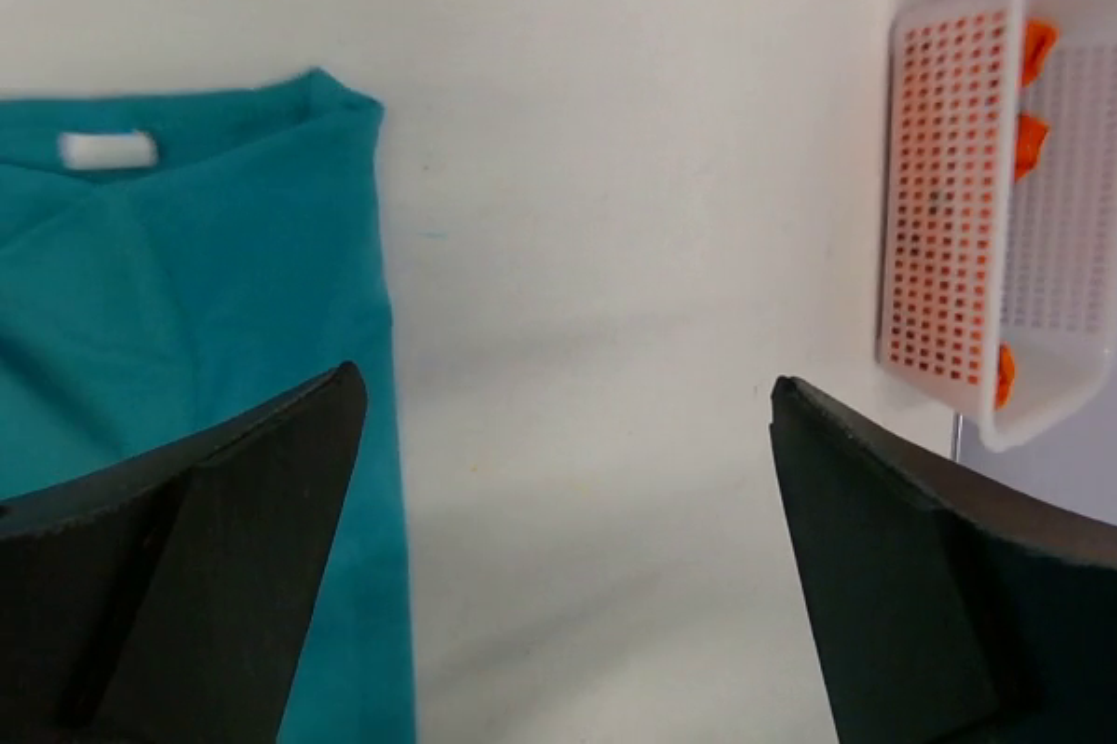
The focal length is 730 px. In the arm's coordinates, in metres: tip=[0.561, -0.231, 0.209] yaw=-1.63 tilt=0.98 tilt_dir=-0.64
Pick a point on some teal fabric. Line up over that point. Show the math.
Teal fabric: at (176, 291)
Spot straight below the gripper: (283, 297)
Gap right in the image ~ -0.039 m
Gap up in the image ~ 0.006 m
Image right, in the arm's axes = (cos(yaw), sin(yaw)) = (cos(-1.63), sin(-1.63)) = (-0.059, -0.998)
Image up, in the arm's axes = (-sin(yaw), cos(yaw)) = (0.998, -0.059)
Move = gap right * image right + gap up * image up = -0.039 * (-0.059, -0.998) + 0.006 * (0.998, -0.059) = (0.008, 0.039) m
New position = tip + move = (0.561, -0.231) + (0.008, 0.039) = (0.569, -0.192) m
Distance to move = sqrt(0.008**2 + 0.039**2) = 0.040 m
Lined up already (within 0.02 m)? 0.040 >= 0.02, so no
